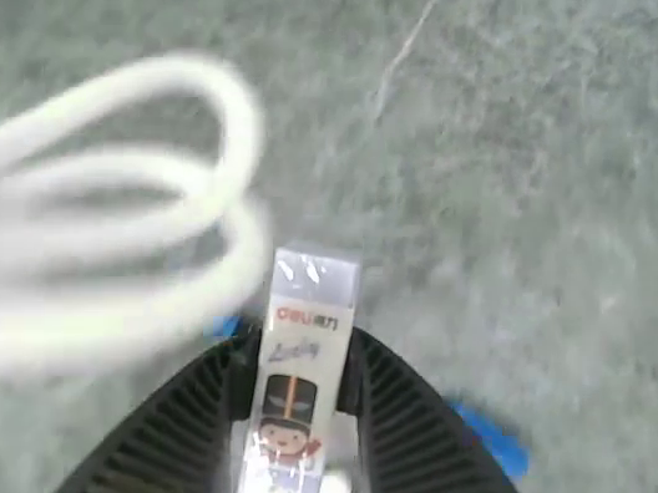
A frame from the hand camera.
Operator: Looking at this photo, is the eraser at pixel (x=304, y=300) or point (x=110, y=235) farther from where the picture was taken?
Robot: point (x=110, y=235)
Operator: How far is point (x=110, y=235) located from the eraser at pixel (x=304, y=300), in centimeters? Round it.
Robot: 10 cm
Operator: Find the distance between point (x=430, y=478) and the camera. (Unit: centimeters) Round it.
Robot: 9 cm
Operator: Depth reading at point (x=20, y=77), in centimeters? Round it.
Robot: 18 cm
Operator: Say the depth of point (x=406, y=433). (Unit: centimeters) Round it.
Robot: 10 cm
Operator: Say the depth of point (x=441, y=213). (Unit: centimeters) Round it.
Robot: 18 cm
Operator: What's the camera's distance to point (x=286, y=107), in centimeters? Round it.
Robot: 17 cm
